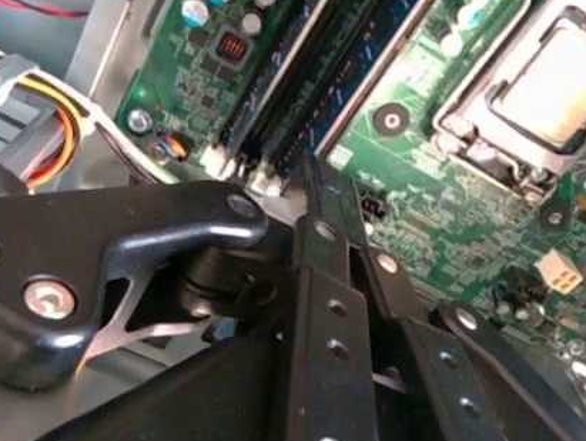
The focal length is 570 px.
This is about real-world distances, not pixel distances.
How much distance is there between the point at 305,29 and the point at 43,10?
0.091 m

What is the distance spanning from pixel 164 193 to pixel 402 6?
0.314 feet

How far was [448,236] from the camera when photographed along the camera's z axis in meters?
0.218

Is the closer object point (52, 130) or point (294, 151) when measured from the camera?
point (52, 130)

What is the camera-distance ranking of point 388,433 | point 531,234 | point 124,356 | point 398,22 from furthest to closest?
point 124,356 → point 531,234 → point 398,22 → point 388,433

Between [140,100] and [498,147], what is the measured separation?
0.401ft

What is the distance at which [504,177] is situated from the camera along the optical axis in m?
0.202

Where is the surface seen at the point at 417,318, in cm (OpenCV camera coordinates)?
(2.5, 2.0, 11.3)

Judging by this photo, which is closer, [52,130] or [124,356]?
[52,130]

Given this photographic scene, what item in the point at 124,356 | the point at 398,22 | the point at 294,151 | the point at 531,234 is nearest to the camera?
the point at 398,22

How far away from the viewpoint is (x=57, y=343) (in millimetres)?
69

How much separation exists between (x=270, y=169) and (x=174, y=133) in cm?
3.5

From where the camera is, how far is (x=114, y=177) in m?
0.216

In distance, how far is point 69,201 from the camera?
9.2cm

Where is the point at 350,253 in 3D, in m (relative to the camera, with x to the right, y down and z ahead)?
(0.013, 0.008, 0.131)

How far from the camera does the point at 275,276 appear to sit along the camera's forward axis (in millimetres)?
114

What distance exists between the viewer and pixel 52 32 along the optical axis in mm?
188

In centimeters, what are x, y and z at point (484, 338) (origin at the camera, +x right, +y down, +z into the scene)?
(4.0, 2.5, 11.8)

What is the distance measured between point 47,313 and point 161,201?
38 mm

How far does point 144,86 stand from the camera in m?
0.186

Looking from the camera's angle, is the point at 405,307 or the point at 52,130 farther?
the point at 52,130

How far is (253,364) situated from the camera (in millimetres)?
84

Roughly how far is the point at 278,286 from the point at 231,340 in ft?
0.073
